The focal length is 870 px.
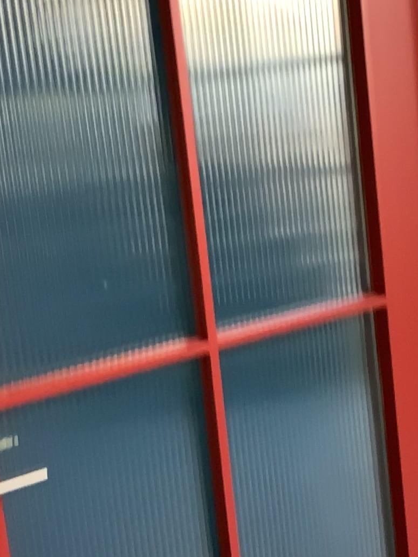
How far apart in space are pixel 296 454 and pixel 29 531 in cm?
51

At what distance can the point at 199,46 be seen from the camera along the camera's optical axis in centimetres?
147

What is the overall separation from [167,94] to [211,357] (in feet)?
1.49

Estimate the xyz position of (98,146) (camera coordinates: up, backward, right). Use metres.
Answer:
(0.21, -1.42, -0.18)

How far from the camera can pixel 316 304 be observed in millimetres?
1642

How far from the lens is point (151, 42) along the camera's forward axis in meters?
1.42

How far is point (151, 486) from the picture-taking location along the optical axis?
1543 mm

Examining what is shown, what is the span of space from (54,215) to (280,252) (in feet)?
1.48

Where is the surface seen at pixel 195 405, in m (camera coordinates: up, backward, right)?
(-0.22, -1.56, -0.02)

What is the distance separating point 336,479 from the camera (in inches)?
68.1

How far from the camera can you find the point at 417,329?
175 cm

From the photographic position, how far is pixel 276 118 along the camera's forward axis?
5.24ft

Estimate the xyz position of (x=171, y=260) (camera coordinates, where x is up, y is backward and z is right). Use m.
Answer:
(0.03, -1.50, -0.06)

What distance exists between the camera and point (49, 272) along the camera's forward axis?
1420mm

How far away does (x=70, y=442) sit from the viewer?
1.46 m

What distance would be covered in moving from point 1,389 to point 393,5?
1.00 metres
